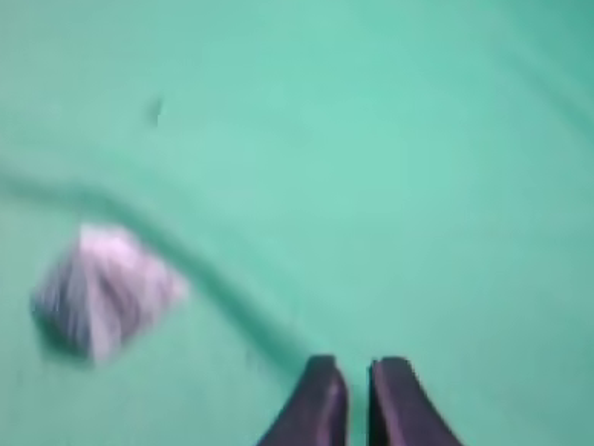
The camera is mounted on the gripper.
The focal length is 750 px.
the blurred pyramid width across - 2.2 in.
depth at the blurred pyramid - 14.6 in.
